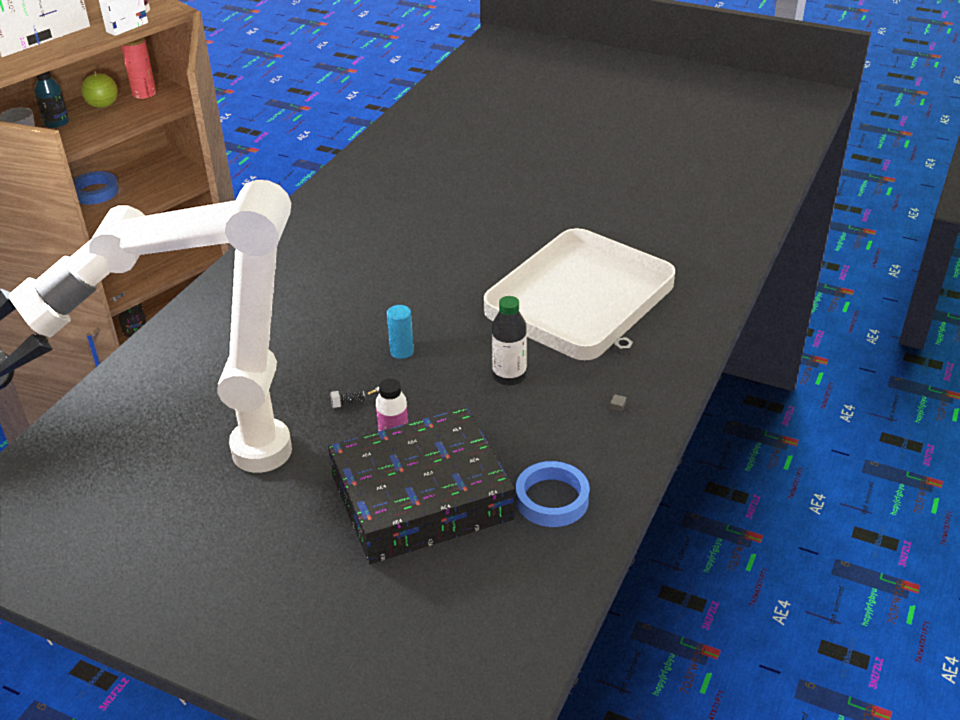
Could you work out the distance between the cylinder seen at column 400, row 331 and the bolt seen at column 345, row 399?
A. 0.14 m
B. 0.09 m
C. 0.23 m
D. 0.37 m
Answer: A
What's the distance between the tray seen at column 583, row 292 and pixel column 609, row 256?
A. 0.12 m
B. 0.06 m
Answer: A
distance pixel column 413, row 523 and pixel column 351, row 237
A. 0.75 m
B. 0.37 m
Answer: A
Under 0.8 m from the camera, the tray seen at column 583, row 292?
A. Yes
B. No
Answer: B
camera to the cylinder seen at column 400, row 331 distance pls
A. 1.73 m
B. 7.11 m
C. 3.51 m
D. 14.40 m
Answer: A
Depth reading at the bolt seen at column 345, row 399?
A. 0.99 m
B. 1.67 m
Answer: B
